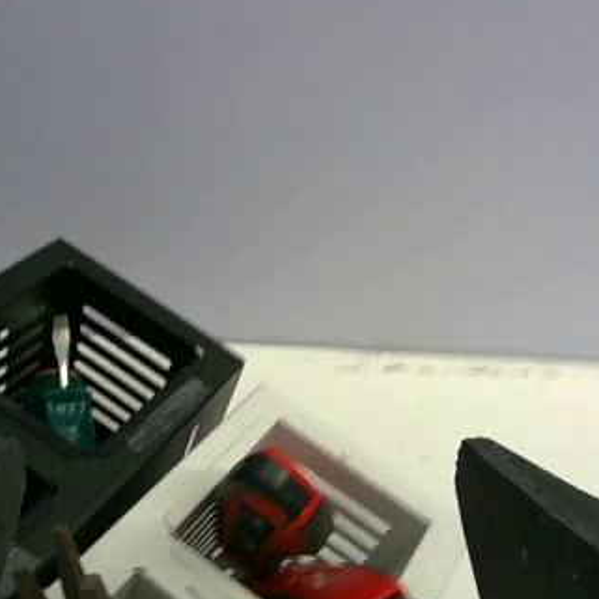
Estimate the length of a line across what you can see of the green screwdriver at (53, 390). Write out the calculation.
Actual size ≈ 2.8 cm
Opposite edges: (25, 399), (82, 382)
Apparent size = √((82 - 25)² + (399 - 382)²) = 59 px
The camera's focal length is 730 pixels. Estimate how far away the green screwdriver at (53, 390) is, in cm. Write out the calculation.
Distance = focal length · actual size / apparent size = 730 · 2.8 / 59 = 34.6 cm
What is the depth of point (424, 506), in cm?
29.1
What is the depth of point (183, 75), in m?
0.367
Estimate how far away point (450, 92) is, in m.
0.403
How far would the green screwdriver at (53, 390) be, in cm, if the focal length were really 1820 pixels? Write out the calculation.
Distance = focal length · actual size / apparent size = 1820 · 2.8 / 59 = 86.4 cm
